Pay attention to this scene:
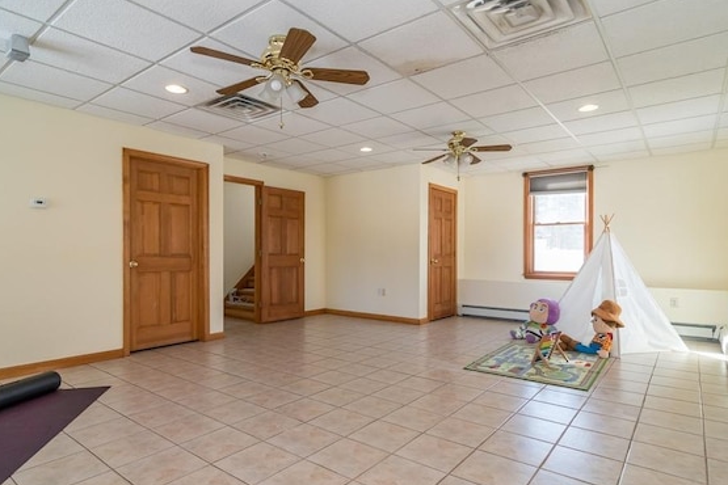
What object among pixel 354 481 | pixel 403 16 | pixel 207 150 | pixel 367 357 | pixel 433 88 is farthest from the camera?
pixel 207 150

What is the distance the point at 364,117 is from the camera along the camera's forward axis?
4.52 metres

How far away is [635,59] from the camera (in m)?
3.17

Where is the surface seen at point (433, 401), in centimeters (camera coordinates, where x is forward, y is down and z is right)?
(332, 130, 57)

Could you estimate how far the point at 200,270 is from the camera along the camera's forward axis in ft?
18.1

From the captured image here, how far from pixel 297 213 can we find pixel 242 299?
2.13 meters

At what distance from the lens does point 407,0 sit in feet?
8.05

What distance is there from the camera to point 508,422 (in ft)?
9.56

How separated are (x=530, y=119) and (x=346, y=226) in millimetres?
3975

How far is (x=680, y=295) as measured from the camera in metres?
5.71

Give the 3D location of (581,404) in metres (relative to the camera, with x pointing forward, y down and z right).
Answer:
(3.29, 1.31, 1.75)

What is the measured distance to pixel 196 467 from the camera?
90.2 inches

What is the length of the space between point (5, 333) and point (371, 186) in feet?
17.7

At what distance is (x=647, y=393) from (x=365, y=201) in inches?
201

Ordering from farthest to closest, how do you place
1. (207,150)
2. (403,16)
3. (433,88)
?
1. (207,150)
2. (433,88)
3. (403,16)

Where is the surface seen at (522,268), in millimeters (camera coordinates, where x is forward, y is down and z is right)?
(7444, 468, 2868)

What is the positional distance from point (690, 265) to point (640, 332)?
6.05 ft

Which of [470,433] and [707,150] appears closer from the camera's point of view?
[470,433]

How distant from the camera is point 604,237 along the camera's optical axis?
5.38 m

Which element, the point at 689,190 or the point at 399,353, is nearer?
the point at 399,353

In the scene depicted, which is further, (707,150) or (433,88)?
(707,150)

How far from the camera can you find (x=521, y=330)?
5654 millimetres

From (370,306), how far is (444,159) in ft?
9.83
